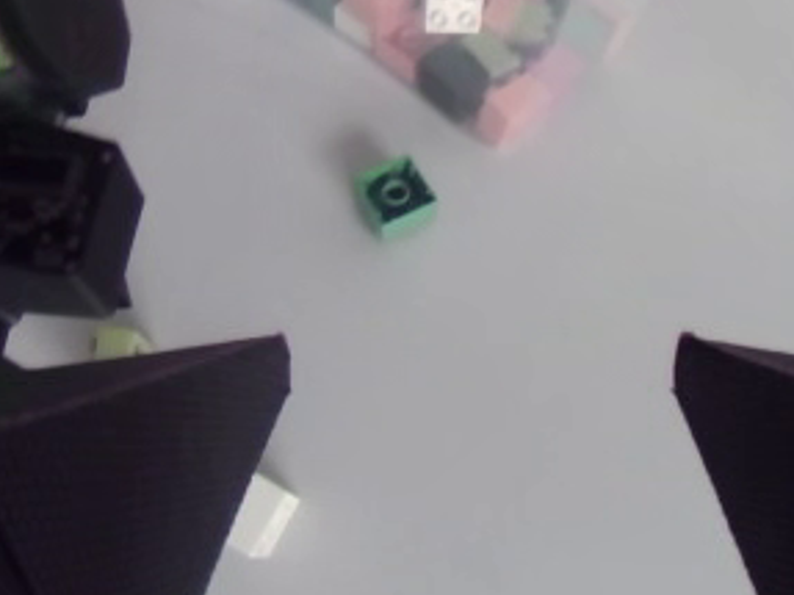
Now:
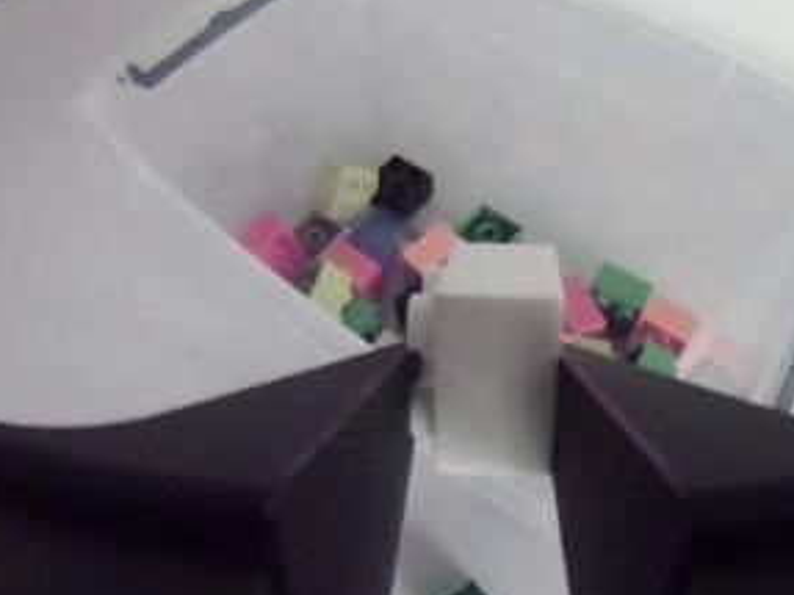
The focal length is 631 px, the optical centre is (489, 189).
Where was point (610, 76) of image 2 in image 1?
out of view
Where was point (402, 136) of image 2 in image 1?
out of view
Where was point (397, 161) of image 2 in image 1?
out of view
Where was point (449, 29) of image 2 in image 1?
out of view
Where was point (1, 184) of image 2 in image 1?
out of view
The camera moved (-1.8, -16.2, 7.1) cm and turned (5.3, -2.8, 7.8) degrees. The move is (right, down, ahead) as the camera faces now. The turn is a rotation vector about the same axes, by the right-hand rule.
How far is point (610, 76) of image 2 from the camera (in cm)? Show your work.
Match in image 1: out of view, so can't triangulate
Depth: about 27.2 cm
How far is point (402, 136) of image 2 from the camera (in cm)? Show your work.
Match in image 1: out of view, so can't triangulate
Depth: about 38.7 cm
